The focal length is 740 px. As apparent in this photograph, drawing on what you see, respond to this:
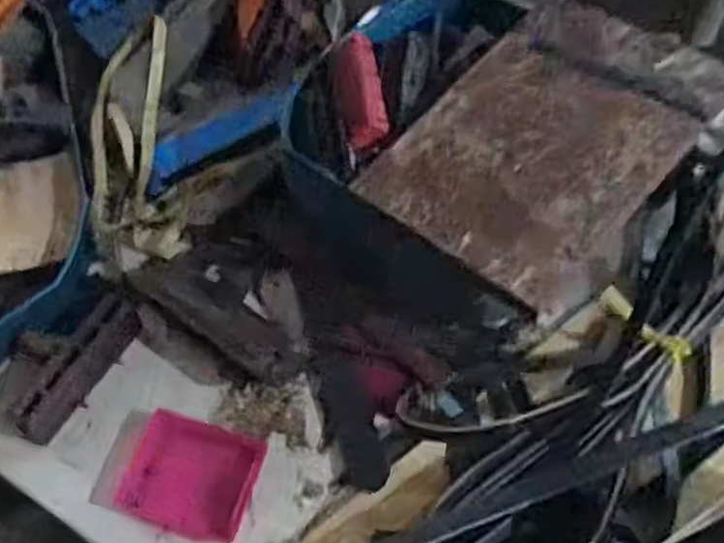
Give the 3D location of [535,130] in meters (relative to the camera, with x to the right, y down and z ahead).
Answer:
(0.136, -0.112, 0.617)

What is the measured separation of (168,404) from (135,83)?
0.350 meters

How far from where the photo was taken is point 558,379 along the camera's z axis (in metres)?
0.657

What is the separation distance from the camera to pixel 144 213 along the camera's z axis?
29.09 inches

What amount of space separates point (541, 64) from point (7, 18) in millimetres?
574

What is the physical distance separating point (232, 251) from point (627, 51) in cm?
38.9

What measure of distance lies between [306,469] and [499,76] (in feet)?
1.219

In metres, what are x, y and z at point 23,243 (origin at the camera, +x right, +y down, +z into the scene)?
(-0.336, -0.028, 0.697)

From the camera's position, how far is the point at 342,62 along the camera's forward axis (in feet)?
2.137

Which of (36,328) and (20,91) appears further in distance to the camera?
(20,91)

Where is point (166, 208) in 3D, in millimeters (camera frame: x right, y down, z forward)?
(-201, -65, 742)

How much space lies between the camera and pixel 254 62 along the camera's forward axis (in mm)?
835

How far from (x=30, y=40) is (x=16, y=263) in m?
0.293

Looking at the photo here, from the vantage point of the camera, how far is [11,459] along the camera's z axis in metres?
0.613

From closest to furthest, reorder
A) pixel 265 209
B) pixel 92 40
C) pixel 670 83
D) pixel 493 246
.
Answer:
1. pixel 493 246
2. pixel 670 83
3. pixel 265 209
4. pixel 92 40

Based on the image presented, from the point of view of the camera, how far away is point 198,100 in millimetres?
800

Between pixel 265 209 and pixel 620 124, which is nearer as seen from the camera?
pixel 620 124

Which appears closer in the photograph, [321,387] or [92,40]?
[321,387]

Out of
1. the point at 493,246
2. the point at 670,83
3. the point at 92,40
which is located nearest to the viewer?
the point at 493,246

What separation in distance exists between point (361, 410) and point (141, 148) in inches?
13.96

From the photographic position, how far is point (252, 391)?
660mm

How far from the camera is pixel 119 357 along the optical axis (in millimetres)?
668

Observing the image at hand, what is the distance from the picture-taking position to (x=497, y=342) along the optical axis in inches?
26.74
